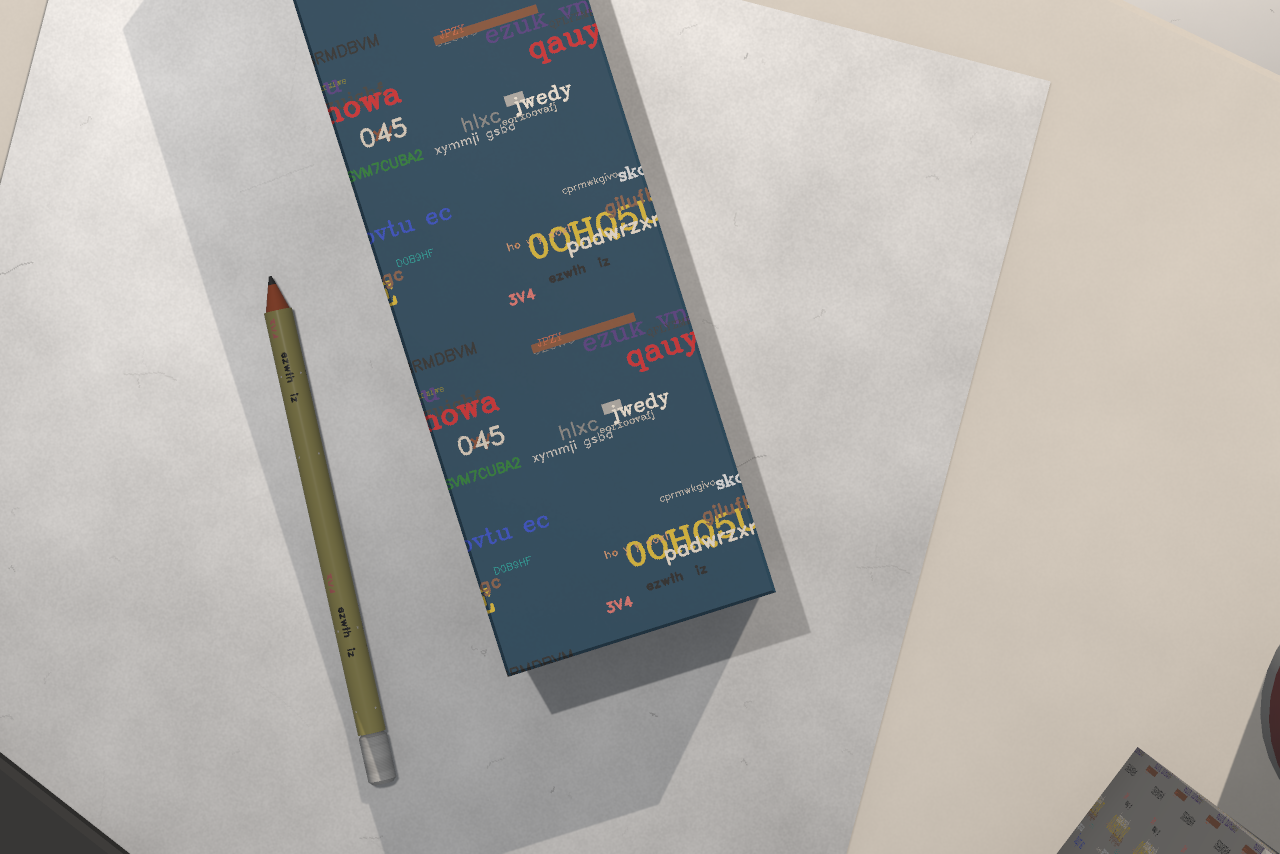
Guess how far the pen located at <328, 538> is from the lens.

980 mm

How much distance separates the camera from the point at <1122, 811>?

945 mm

What distance is the point at <291, 337> from the camera at?

980 mm

distance from camera to the point at <413, 400>?

987 mm

The point at <322, 541> is how far from the camera?

981 mm

Range to the point at <417, 257>?

920 mm

